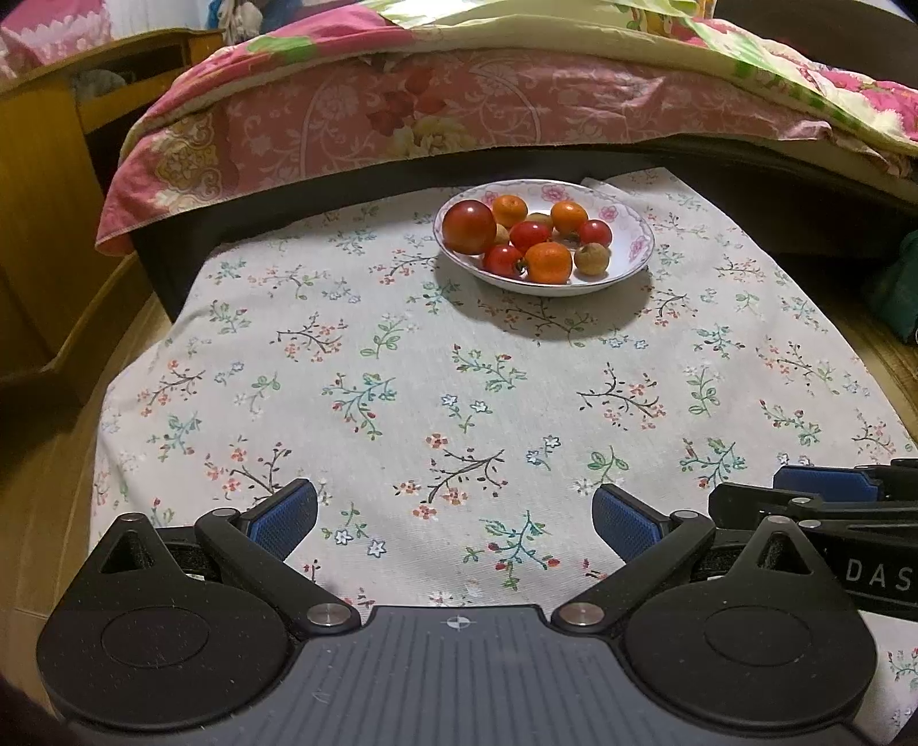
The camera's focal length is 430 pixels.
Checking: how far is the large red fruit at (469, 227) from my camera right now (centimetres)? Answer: 29.6 cm
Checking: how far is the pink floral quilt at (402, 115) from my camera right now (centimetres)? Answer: 36.4 cm
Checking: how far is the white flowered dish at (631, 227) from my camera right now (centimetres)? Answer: 33.5 cm
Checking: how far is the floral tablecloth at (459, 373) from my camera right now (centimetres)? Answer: 27.2 cm
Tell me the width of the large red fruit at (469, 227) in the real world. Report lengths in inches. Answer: 1.6 in
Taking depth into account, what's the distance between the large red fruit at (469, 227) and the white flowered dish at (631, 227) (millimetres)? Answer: 152 mm
